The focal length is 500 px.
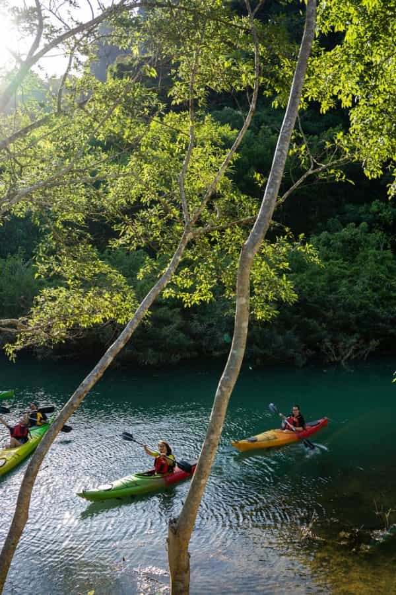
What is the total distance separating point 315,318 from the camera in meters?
25.8

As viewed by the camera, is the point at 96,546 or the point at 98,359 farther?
the point at 98,359

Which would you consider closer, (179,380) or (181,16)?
(181,16)

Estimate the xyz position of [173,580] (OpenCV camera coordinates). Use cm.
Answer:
(-27, 307, 548)

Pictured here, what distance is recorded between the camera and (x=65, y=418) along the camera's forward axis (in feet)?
21.8

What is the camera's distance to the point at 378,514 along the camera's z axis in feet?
32.4

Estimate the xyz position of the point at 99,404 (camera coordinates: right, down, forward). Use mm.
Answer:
(-3676, 4022, 18875)

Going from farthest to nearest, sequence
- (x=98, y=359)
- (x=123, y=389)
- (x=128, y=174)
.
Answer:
(x=98, y=359) > (x=123, y=389) > (x=128, y=174)

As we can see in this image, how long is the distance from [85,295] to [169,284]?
39.9ft

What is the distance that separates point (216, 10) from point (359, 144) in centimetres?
310

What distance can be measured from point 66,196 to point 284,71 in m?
4.26

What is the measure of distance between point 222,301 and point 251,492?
550 inches

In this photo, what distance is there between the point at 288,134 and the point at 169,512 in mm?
8164

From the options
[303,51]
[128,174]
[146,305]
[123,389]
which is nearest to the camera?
[303,51]

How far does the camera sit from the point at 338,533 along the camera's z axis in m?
9.31

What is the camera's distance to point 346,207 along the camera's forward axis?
33.7m

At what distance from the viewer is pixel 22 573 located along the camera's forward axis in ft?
27.7

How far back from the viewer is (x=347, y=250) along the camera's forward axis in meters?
28.8

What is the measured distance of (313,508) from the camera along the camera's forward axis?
10578 millimetres

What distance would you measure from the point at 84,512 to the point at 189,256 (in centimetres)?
582

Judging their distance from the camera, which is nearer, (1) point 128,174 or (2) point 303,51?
(2) point 303,51

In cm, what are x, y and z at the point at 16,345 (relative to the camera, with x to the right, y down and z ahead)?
(-331, 88, 920)

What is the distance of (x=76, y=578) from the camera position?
823 centimetres
